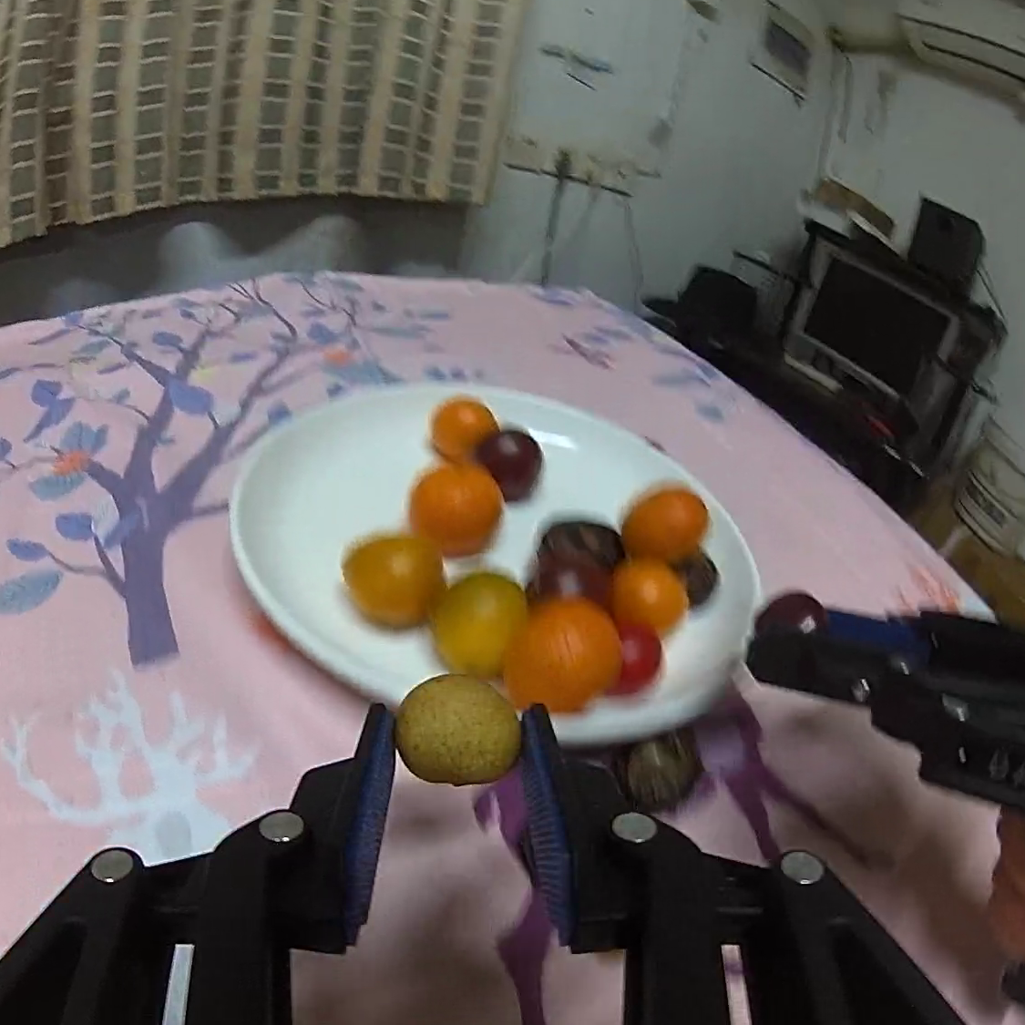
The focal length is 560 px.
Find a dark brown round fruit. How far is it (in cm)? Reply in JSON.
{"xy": [510, 455], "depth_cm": 28.8}
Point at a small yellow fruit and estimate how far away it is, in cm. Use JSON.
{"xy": [460, 734], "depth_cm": 11.0}
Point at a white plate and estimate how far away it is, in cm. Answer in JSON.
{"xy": [328, 479], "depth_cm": 28.8}
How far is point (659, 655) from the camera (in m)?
0.206
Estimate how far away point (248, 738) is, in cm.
18.6
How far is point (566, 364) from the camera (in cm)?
50.3
